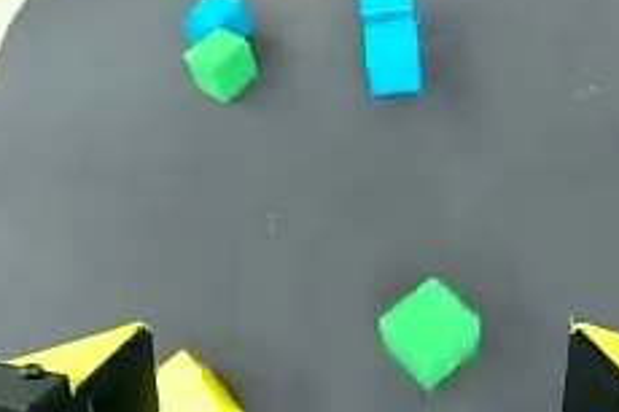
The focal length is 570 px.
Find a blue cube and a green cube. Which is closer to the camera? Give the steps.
Blue cube: pixel (216, 12), depth ≈ 36.0 cm
Green cube: pixel (431, 329), depth ≈ 21.4 cm
Compare the depths: 21.4 < 36.0
Closer: green cube
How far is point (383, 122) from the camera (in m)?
0.323
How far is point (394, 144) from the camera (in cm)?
31.2
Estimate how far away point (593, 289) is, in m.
0.245
